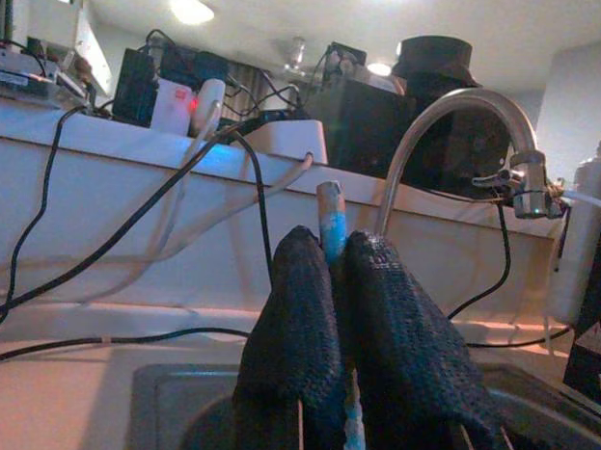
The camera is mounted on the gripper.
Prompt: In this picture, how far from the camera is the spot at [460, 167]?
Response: The spot at [460, 167] sits about 60.8 cm away.

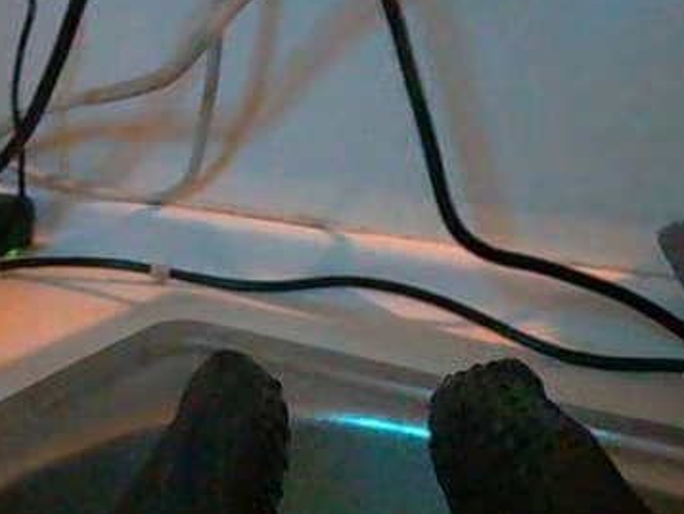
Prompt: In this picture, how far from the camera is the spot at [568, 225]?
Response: The spot at [568, 225] sits about 35.0 cm away.

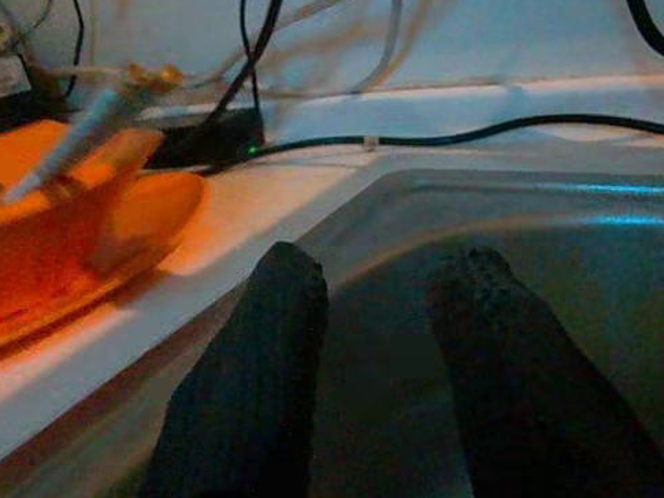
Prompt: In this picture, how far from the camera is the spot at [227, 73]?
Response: The spot at [227, 73] sits about 46.0 cm away.

